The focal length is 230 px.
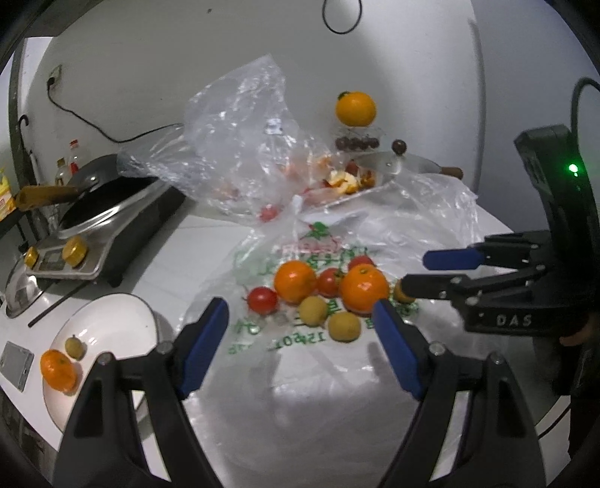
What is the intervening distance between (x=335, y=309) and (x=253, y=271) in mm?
94

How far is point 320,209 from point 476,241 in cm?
18.1

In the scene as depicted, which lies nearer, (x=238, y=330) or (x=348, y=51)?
(x=238, y=330)

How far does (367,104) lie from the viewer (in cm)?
43.8

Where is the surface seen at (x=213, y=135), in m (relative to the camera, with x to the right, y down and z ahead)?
(-0.124, -0.154, 0.289)

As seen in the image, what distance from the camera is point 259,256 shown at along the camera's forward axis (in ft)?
0.817

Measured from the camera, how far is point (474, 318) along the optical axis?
8.7cm

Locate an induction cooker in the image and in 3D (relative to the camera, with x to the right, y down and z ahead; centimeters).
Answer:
(112, 232), at (-24.0, -1.2, 22.4)

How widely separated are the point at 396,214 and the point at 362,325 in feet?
0.415

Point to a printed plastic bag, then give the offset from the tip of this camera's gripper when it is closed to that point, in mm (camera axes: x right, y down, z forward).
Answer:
[300, 342], offset (1, 49, 51)

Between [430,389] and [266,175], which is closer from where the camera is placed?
[430,389]

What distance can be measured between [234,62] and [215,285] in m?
0.579

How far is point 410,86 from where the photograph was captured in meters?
0.516

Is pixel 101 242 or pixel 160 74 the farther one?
pixel 160 74

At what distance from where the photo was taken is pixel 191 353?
0.071m

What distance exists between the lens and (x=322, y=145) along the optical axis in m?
0.453

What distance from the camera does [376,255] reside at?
10.38 inches

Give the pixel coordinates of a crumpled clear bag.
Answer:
(240, 124)

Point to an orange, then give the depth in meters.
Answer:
(356, 108), 0.441 meters

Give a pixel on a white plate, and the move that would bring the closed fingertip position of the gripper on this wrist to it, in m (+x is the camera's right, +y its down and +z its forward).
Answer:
(112,302), offset (-0.211, 0.033, 0.059)

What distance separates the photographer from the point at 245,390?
14.4 centimetres

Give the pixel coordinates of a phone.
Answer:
(15, 364)

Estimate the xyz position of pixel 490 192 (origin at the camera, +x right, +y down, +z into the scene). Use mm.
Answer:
(517, -135, 452)
